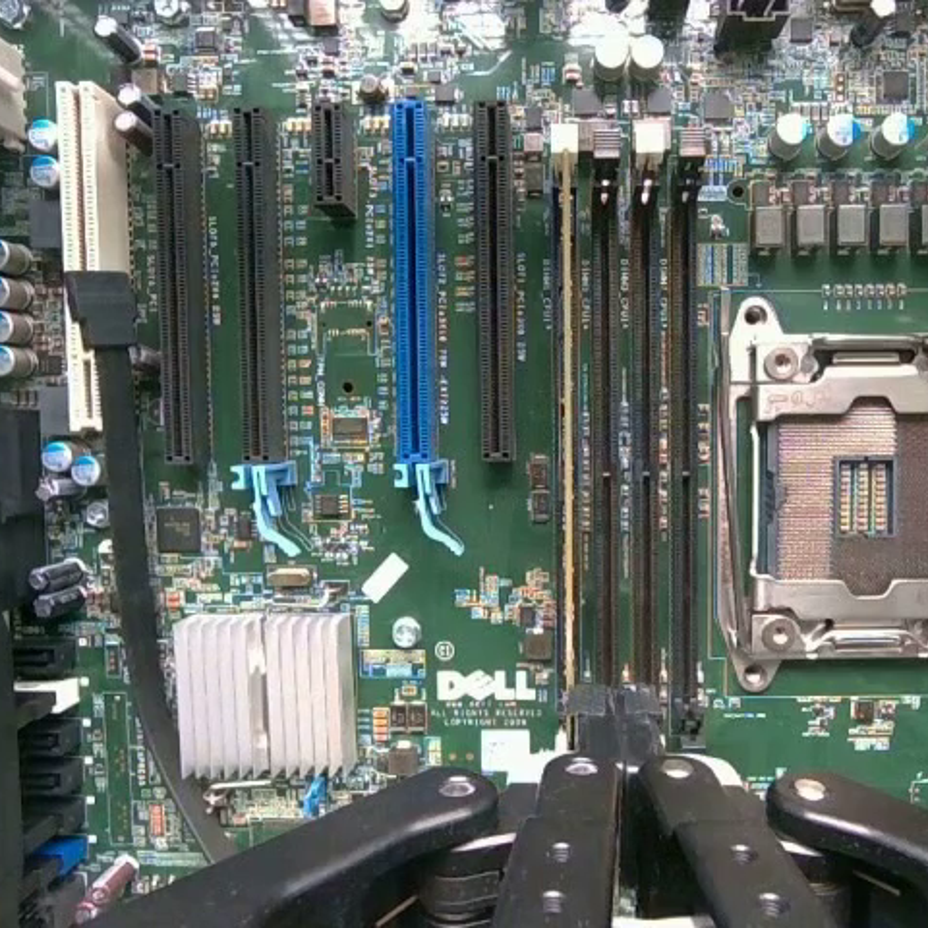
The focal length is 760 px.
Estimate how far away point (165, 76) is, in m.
0.198
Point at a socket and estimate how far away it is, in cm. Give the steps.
Pixel: (867, 493)
Opposite edges: (864, 336), (867, 659)
Size in the image = sqrt((867 - 864)^2 + (659 - 336)^2) = 323 px
Actual size: about 8.4 cm
Depth = focal length * actual size / size in the image = 760 * 8.4 / 323 = 19.8 cm
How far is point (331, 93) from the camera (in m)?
0.198
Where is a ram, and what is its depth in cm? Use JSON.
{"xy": [567, 387], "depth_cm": 19.7}
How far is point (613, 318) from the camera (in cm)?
19.5
